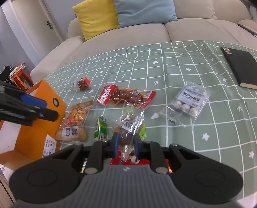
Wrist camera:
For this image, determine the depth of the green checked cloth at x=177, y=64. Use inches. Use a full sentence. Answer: Along the camera's viewing axis, the green checked cloth at x=177, y=64 is 12.3 inches out.
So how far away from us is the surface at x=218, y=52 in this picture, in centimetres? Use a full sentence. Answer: The surface at x=218, y=52 lies at roughly 29.0 centimetres from the camera.
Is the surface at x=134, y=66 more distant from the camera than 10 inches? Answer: Yep
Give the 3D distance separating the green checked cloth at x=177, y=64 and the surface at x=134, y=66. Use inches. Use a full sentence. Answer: The estimated distance from the surface at x=134, y=66 to the green checked cloth at x=177, y=64 is 5.3 inches.
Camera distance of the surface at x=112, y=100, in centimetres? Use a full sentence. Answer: The depth of the surface at x=112, y=100 is 28.9 centimetres.
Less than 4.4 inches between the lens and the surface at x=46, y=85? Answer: Nope
